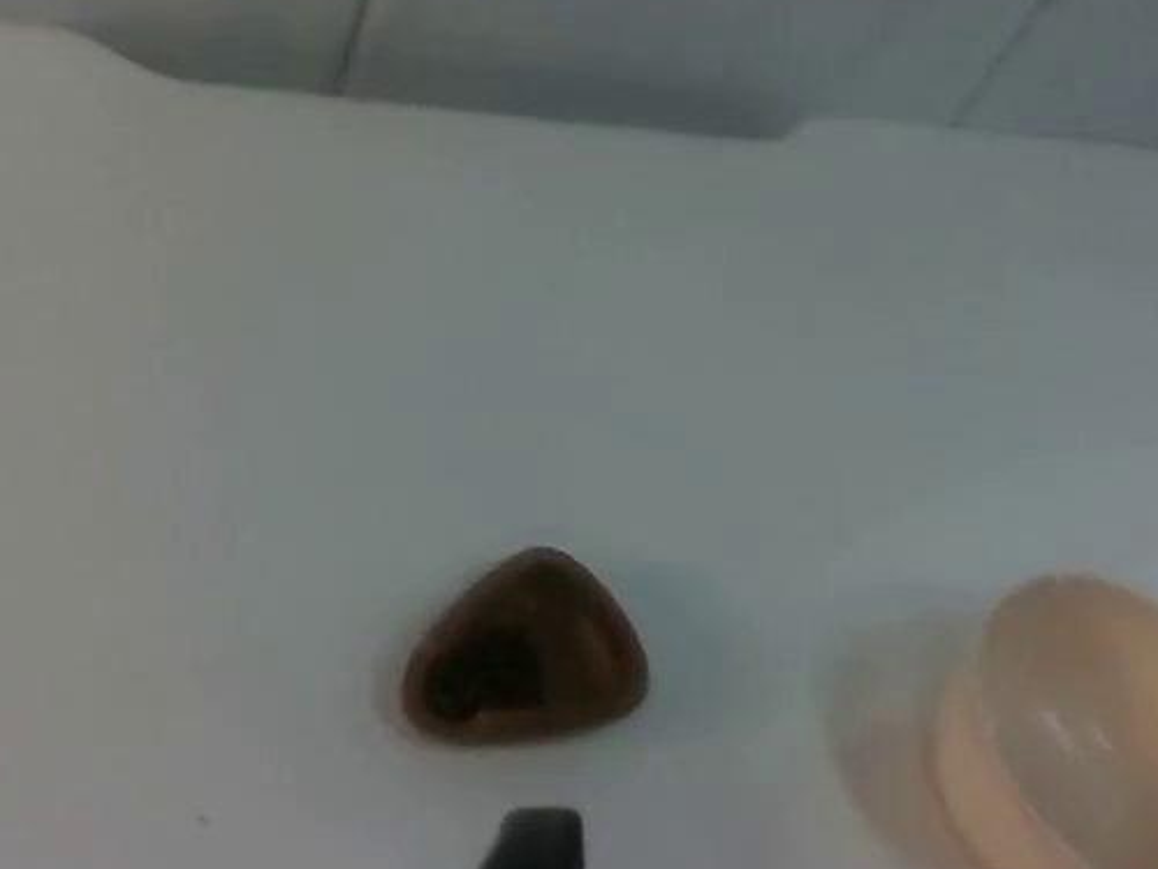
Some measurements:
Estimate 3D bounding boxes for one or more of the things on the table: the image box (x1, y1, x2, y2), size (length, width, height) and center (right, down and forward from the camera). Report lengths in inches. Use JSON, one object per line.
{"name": "brown triangular bowl", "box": [403, 547, 648, 744], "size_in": [3.5, 2.7, 1.0], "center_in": [-0.9, 3.3, 20.0]}

